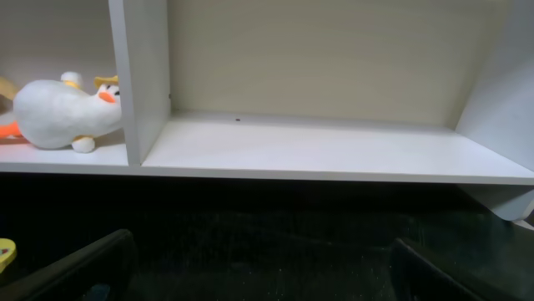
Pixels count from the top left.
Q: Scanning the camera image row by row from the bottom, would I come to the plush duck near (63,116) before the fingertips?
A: no
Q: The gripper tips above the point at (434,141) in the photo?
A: no
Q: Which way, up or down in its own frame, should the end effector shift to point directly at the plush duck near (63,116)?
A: down
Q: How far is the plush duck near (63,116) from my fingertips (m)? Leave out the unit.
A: 0.293
